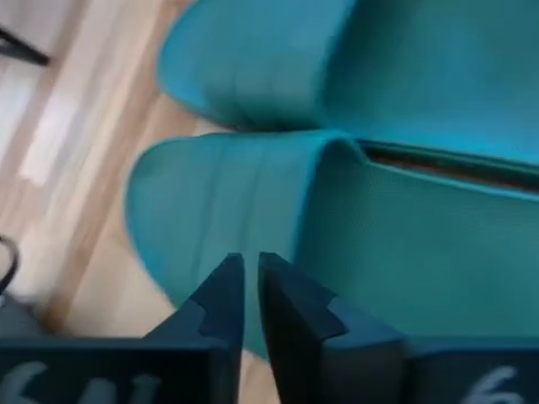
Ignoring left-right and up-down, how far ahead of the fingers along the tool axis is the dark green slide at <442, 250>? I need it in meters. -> 0.033 m
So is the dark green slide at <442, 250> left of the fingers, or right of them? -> right
